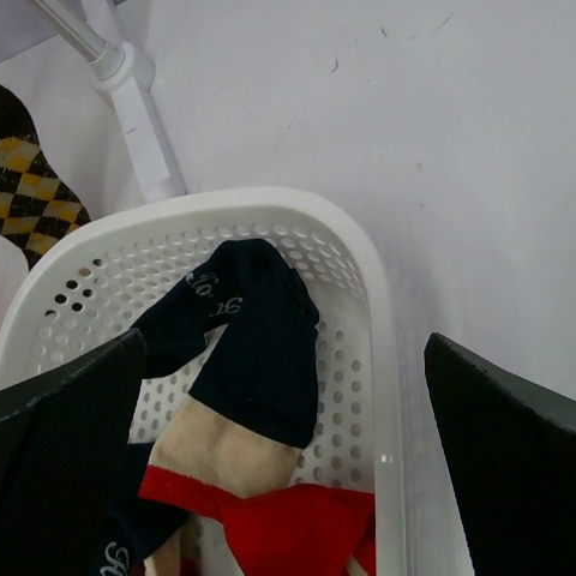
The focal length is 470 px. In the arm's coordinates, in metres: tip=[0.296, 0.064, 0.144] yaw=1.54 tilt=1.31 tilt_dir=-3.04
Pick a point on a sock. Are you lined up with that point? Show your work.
Sock: at (207, 299)
Where the gripper would land if it went straight down: (389, 406)
Gap right in the image ≈ -0.086 m
Gap up in the image ≈ 0.057 m
Image right, in the arm's axes = (cos(yaw), sin(yaw)) = (cos(1.54), sin(1.54)) = (0.031, 1.000)
Image up, in the arm's axes = (-sin(yaw), cos(yaw)) = (-1.000, 0.031)
Move = gap right · image right + gap up · image up = -0.086 · (0.031, 1.000) + 0.057 · (-1.000, 0.031) = (-0.060, -0.084) m
New position = tip + move = (0.296, 0.064) + (-0.060, -0.084) = (0.236, -0.020) m
Distance to move = √((-0.060)² + (-0.084)²) = 0.103 m
Lined up (within 0.02 m)? 0.103 ≥ 0.02, so no
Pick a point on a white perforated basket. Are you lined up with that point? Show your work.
White perforated basket: at (113, 267)
Where the gripper would land if it went straight down: (389, 406)
Gap right in the image ≈ -0.152 m
Gap up in the image ≈ 0.086 m
Image right, in the arm's axes = (cos(yaw), sin(yaw)) = (cos(1.54), sin(1.54)) = (0.031, 1.000)
Image up, in the arm's axes = (-sin(yaw), cos(yaw)) = (-1.000, 0.031)
Move = gap right · image right + gap up · image up = -0.152 · (0.031, 1.000) + 0.086 · (-1.000, 0.031) = (-0.091, -0.149) m
New position = tip + move = (0.296, 0.064) + (-0.091, -0.149) = (0.205, -0.085) m
Distance to move = √((-0.091)² + (-0.149)²) = 0.175 m
Lined up (within 0.02 m)? 0.175 ≥ 0.02, so no
